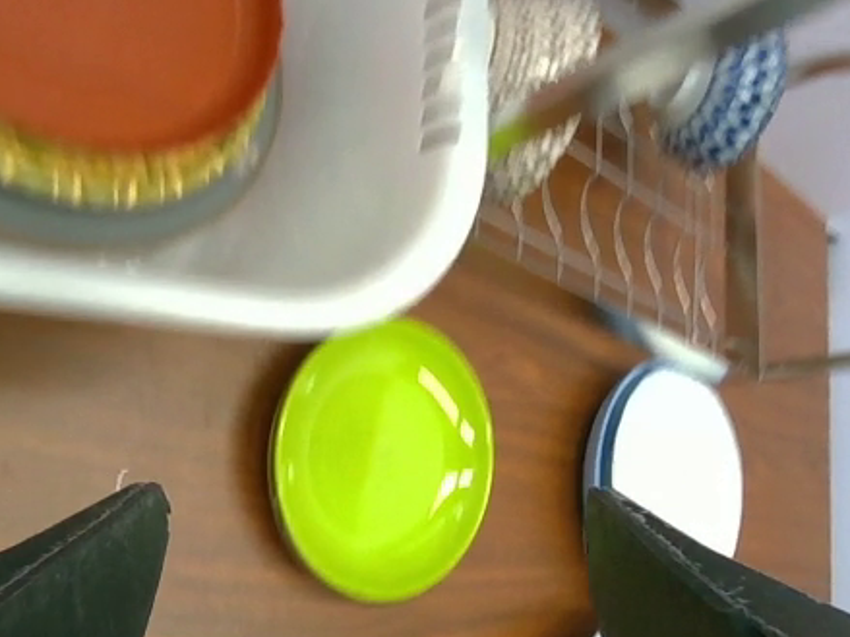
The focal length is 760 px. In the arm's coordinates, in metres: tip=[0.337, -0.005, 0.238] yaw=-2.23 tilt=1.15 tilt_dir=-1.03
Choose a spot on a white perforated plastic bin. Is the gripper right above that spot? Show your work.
White perforated plastic bin: at (357, 213)
Spot straight below the gripper: (55, 504)
Offset right in the picture ≈ 0.075 m
Offset up in the picture ≈ 0.115 m
Picture right, in the arm's axes = (cos(yaw), sin(yaw)) = (cos(-2.23), sin(-2.23)) = (-0.612, -0.790)
Picture up, in the arm's axes = (-sin(yaw), cos(yaw)) = (0.790, -0.612)
Move = offset right · picture right + offset up · picture up = 0.075 · (-0.612, -0.790) + 0.115 · (0.790, -0.612) = (0.045, -0.130) m
New position = tip + move = (0.337, -0.005) + (0.045, -0.130) = (0.382, -0.135) m
Distance to move = √(0.045² + (-0.130)²) = 0.138 m
Lined up (within 0.02 m)? 0.138 ≥ 0.02, so no
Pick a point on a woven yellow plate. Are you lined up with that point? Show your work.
Woven yellow plate: at (113, 182)
Spot straight below the gripper: (55, 504)
Offset right in the picture ≈ -0.009 m (as if seen from straight overhead; perspective puts the point's pixel right of the landing spot)
Offset up in the picture ≈ 0.117 m
Picture right, in the arm's axes = (cos(yaw), sin(yaw)) = (cos(-2.23), sin(-2.23)) = (-0.612, -0.790)
Picture up, in the arm's axes = (-sin(yaw), cos(yaw)) = (0.790, -0.612)
Move = offset right · picture right + offset up · picture up = -0.009 · (-0.612, -0.790) + 0.117 · (0.790, -0.612) = (0.098, -0.064) m
New position = tip + move = (0.337, -0.005) + (0.098, -0.064) = (0.435, -0.069) m
Distance to move = √(0.098² + (-0.064)²) = 0.117 m
Lined up (within 0.02 m)? 0.117 ≥ 0.02, so no
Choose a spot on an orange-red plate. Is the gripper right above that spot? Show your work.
Orange-red plate: at (103, 28)
Spot straight below the gripper: (55, 504)
Offset right in the picture ≈ -0.014 m (as if seen from straight overhead; perspective puts the point's pixel right of the landing spot)
Offset up in the picture ≈ 0.184 m
Picture right, in the arm's axes = (cos(yaw), sin(yaw)) = (cos(-2.23), sin(-2.23)) = (-0.612, -0.790)
Picture up, in the arm's axes = (-sin(yaw), cos(yaw)) = (0.790, -0.612)
Move = offset right · picture right + offset up · picture up = -0.014 · (-0.612, -0.790) + 0.184 · (0.790, -0.612) = (0.154, -0.102) m
New position = tip + move = (0.337, -0.005) + (0.154, -0.102) = (0.491, -0.107) m
Distance to move = √(0.154² + (-0.102)²) = 0.185 m
Lined up (within 0.02 m)? 0.185 ≥ 0.02, so no
